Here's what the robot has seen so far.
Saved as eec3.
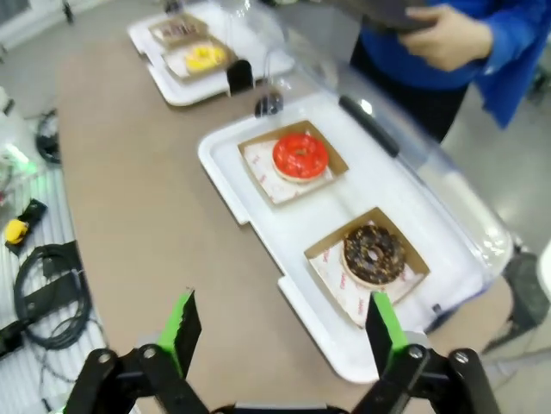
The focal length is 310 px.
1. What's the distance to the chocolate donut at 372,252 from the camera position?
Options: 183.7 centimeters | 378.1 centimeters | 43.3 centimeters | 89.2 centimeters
43.3 centimeters
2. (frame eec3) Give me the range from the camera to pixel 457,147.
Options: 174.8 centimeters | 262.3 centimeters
174.8 centimeters
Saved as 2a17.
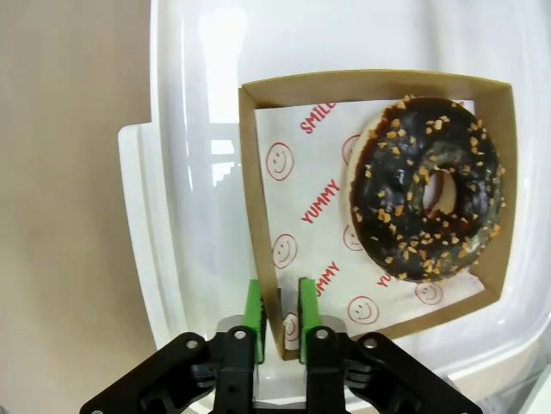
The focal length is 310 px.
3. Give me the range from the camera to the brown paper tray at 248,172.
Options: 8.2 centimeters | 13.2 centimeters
13.2 centimeters
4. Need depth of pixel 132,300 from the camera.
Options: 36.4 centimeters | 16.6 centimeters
16.6 centimeters
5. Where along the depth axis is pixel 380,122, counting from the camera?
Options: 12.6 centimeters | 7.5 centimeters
12.6 centimeters
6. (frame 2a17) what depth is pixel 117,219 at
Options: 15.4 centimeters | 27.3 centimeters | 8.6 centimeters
15.4 centimeters
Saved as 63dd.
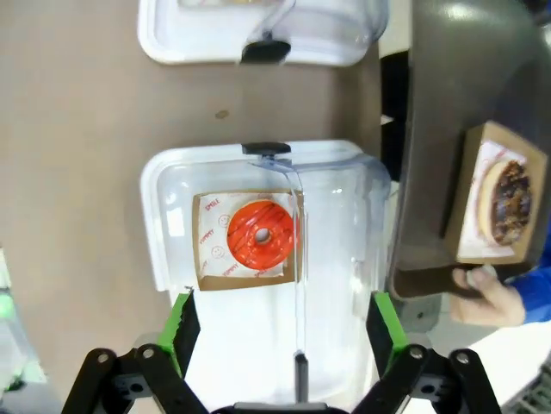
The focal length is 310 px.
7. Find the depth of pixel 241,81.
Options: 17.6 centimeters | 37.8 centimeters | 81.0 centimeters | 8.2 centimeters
37.8 centimeters
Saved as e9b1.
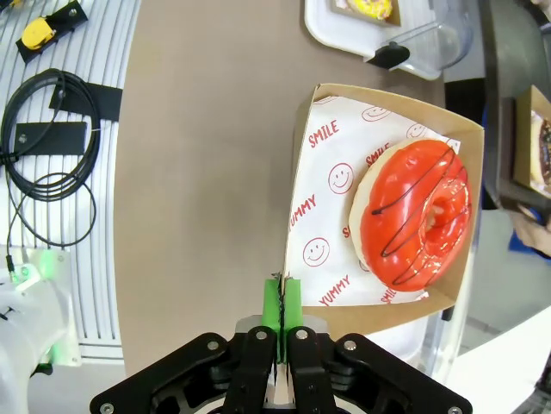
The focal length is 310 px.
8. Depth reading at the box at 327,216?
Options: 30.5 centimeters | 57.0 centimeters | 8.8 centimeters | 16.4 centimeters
16.4 centimeters
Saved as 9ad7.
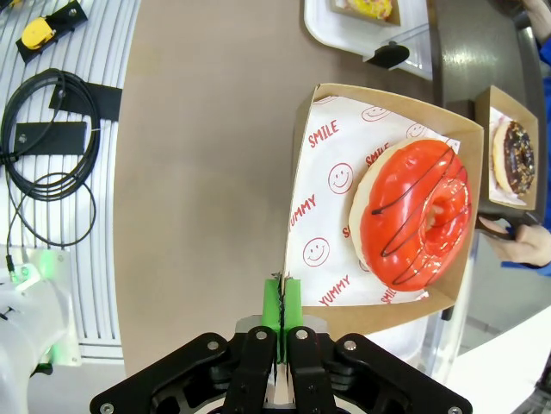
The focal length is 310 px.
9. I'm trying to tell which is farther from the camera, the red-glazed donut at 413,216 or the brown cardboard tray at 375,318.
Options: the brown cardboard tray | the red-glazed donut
the brown cardboard tray
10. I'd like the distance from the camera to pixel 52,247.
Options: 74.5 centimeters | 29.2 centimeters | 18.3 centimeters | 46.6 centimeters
46.6 centimeters
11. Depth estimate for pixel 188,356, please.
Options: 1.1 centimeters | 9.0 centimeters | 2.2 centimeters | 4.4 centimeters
9.0 centimeters
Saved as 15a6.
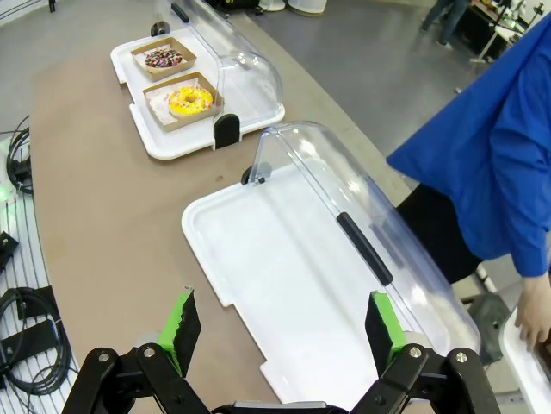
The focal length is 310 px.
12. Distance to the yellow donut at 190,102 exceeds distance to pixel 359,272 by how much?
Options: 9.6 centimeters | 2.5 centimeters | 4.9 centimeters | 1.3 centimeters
9.6 centimeters
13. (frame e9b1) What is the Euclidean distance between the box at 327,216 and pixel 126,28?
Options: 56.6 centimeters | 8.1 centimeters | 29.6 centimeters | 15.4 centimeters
56.6 centimeters
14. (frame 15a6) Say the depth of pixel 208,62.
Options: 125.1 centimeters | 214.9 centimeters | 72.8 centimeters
72.8 centimeters
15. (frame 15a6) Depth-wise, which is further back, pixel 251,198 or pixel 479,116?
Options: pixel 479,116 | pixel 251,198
pixel 251,198
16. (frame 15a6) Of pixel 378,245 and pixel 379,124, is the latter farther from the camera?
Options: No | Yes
Yes
